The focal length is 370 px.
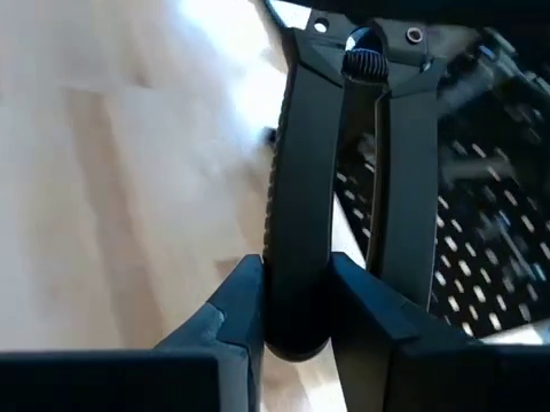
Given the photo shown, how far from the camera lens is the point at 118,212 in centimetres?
25.7

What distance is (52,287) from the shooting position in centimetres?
20.2

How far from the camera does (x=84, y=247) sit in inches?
8.93

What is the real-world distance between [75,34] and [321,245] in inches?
13.13

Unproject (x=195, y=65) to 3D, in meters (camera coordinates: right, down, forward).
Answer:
(-0.093, -0.163, 0.429)

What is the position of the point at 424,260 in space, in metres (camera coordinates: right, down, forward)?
(0.041, 0.015, 0.102)

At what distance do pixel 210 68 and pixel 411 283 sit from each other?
1.358ft

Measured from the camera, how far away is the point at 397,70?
0.374 ft

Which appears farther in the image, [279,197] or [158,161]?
[158,161]

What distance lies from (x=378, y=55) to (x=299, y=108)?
3.2 cm

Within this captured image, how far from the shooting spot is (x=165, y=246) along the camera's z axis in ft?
0.883

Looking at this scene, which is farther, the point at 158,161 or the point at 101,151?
the point at 158,161

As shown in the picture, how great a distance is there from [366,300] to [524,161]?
302 mm

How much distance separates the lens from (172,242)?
0.275 meters

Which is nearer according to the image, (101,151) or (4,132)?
(4,132)

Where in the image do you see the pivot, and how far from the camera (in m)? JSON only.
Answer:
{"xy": [367, 63], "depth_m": 0.114}

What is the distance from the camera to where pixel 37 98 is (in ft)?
0.851

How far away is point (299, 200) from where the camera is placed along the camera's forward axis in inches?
3.93
